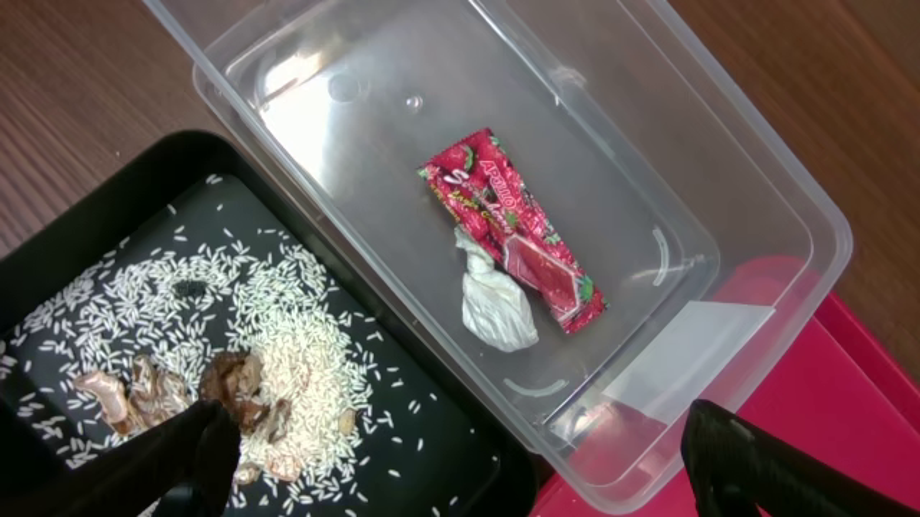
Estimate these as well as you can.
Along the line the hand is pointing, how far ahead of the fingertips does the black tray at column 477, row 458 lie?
About 127 mm

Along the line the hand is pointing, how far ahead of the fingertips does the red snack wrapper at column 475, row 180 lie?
About 201 mm

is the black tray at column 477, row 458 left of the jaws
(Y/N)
N

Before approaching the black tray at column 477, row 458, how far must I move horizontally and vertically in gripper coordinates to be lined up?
Right: 10 mm, down: 157 mm

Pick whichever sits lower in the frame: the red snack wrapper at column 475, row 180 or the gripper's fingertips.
The gripper's fingertips

